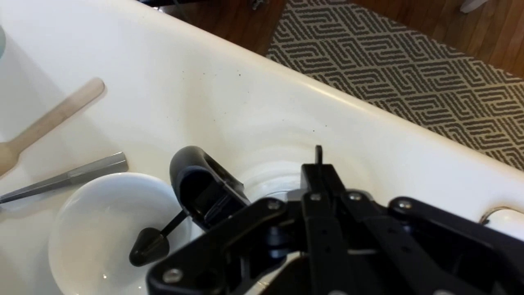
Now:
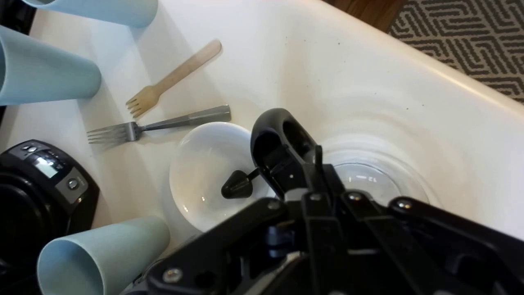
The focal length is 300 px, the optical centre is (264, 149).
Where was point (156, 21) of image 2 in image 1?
[5, 60]
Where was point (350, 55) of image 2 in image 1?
[252, 85]
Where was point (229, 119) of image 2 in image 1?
[126, 168]
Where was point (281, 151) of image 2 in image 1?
[216, 189]
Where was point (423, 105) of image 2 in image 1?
[325, 126]
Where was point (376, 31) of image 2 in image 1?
[272, 61]
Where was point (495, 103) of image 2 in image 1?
[380, 116]
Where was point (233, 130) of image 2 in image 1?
[137, 180]
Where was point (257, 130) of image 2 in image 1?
[180, 171]
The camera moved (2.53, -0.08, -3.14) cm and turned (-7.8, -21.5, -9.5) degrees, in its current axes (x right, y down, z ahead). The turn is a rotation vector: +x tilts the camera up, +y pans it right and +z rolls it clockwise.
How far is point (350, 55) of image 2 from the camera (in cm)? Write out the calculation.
In image 1: (252, 85)
Lens distortion: small
With the camera's turn undone = (252, 85) rotated by (7.8, 21.5, 9.5) degrees = (386, 43)
Parallax in x = 386 − 350 = 36 px
Pixels from centre = 386 − 264 = 122 px
Depth = (focal length × move right − pixels from centre × move ahead) / parallax = (300 × 2.53 − 122 × (-3.14)) / 36 = (759 − (-383.08)) / 36 = 1142.08 / 36 = 31.7 cm
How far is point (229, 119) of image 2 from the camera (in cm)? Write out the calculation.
In image 1: (126, 168)
Lens distortion: small
With the camera's turn undone = (126, 168) rotated by (7.8, 21.5, 9.5) degrees = (249, 115)
Parallax in x = 249 − 229 = 20 px
Pixels from centre = 249 − 264 = -15 px
Depth = (focal length × move right − pixels from centre × move ahead) / parallax = (300 × 2.53 − (-15) × (-3.14)) / 20 = (759 − 47.1) / 20 = 711.9 / 20 = 35.6 cm
